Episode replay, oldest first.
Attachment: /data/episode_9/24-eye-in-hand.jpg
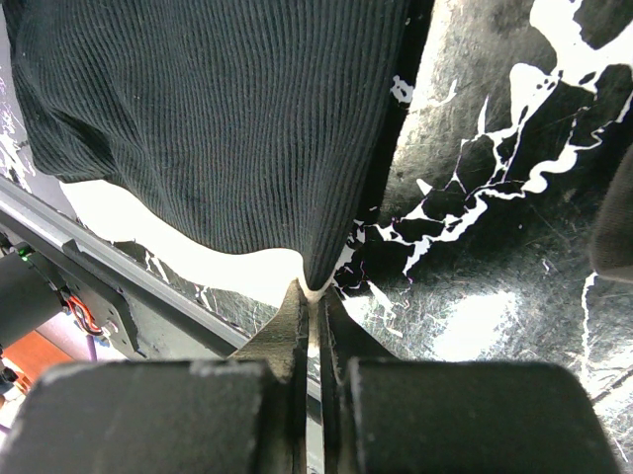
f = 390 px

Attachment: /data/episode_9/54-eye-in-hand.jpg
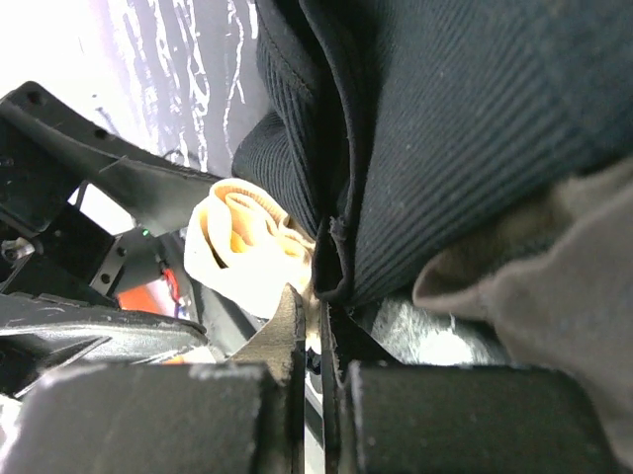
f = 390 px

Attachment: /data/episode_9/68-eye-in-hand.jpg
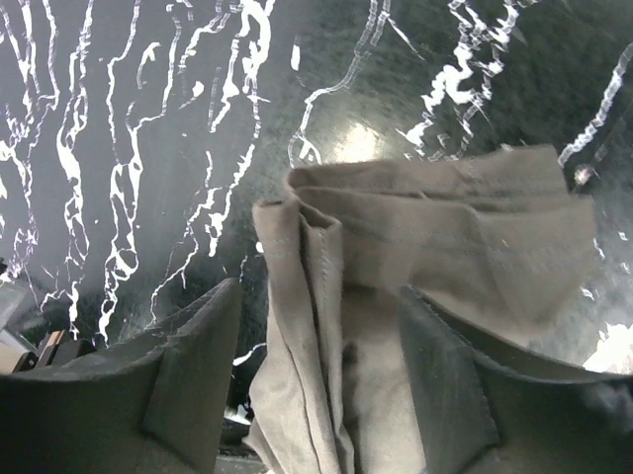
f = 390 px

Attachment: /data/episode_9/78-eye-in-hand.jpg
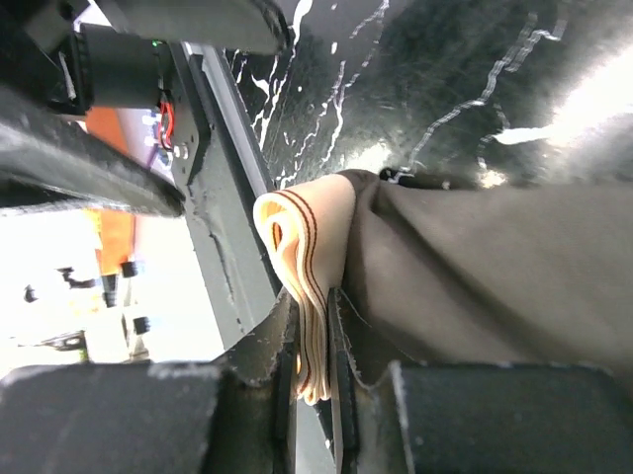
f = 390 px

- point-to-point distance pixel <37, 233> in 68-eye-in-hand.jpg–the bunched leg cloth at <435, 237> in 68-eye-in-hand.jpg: 29.5 cm
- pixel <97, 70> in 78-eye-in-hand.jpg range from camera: 28.4 cm
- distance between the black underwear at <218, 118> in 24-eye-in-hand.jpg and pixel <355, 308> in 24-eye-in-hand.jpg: 8.3 cm
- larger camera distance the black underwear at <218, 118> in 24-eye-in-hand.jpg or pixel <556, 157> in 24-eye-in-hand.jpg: The black underwear at <218, 118> in 24-eye-in-hand.jpg
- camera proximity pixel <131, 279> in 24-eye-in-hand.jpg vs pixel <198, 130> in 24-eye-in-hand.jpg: Pixel <198, 130> in 24-eye-in-hand.jpg
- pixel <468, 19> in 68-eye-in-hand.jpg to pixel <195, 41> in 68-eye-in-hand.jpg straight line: 13.4 cm
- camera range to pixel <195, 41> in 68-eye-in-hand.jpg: 19.9 cm
